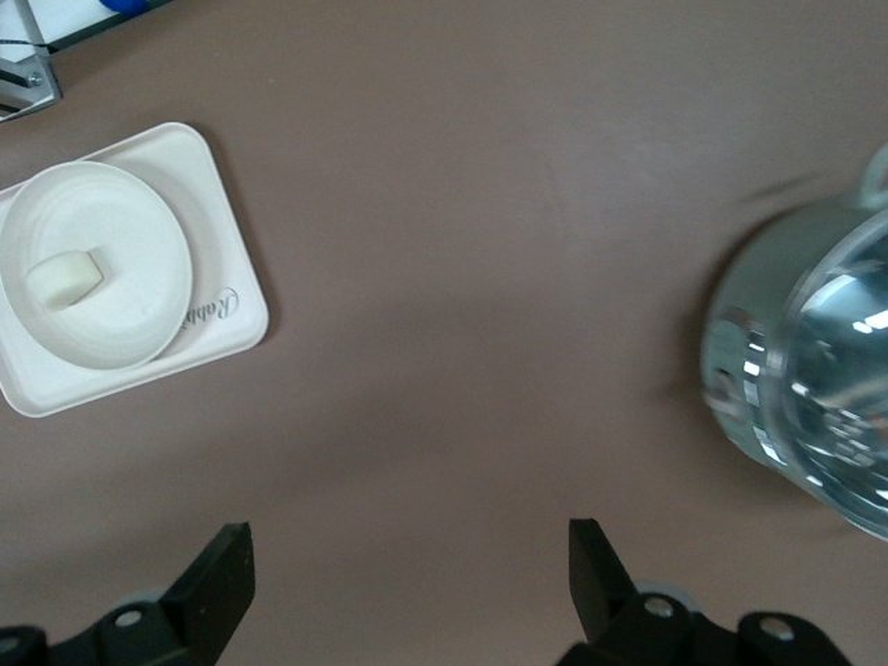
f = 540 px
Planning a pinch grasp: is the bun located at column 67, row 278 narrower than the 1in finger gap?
No

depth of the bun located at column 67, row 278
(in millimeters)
About 526mm

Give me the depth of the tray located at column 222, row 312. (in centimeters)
About 51.8cm

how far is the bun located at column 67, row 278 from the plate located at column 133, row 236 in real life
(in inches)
About 3.3in

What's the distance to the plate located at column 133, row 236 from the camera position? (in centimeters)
About 51.7cm

